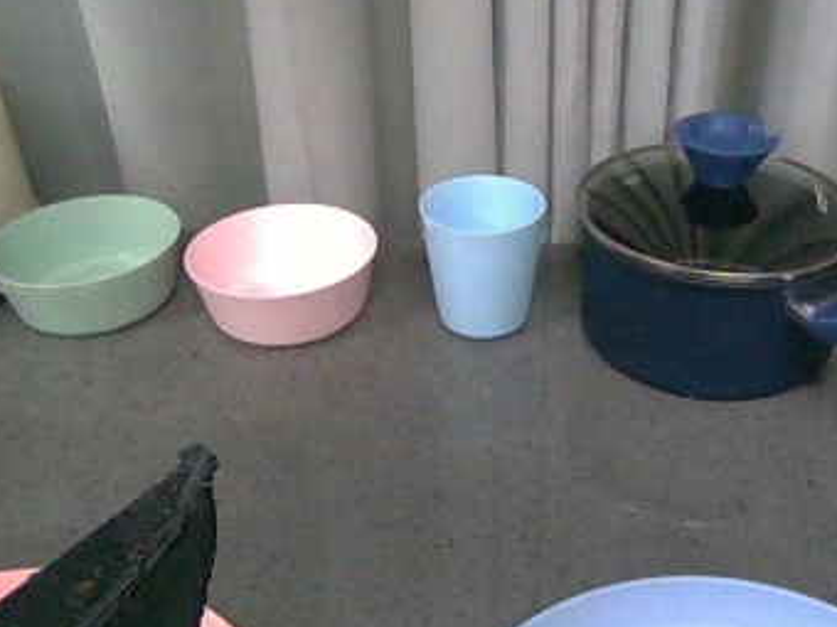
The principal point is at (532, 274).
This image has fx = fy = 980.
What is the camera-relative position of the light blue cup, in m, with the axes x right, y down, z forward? (-0.028, -0.013, 0.560)
